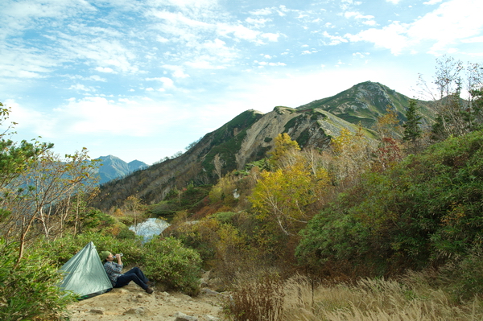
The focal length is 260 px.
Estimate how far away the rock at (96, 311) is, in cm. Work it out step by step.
Edge pixels: (89, 310), (104, 311)
Physical size ≈ 31.7 cm
Size in the image = sqrt((104 - 89)^2 + (311 - 310)^2) = 15 px
Depth = focal length * physical size / size in the image = 260 * 31.7 / 15 = 549.5 cm
